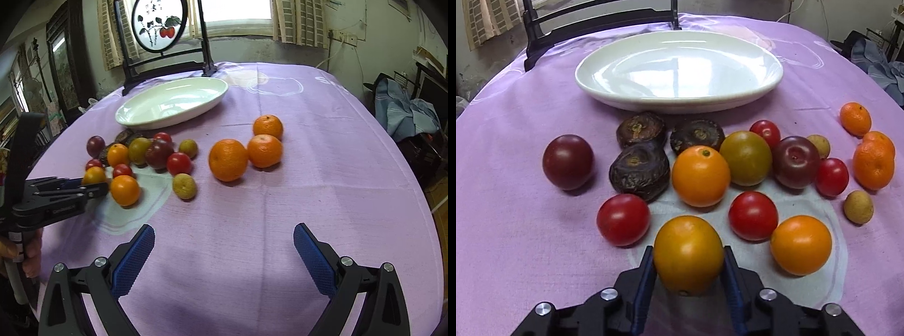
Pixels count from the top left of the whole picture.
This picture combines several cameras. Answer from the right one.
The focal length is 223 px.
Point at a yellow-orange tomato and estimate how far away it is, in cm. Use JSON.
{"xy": [688, 254], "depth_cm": 9.6}
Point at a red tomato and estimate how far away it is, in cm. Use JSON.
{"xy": [623, 219], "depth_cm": 11.8}
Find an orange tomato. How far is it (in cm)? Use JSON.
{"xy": [801, 244], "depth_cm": 10.4}
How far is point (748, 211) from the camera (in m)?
0.122
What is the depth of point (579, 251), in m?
0.129
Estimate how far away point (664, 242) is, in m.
0.103
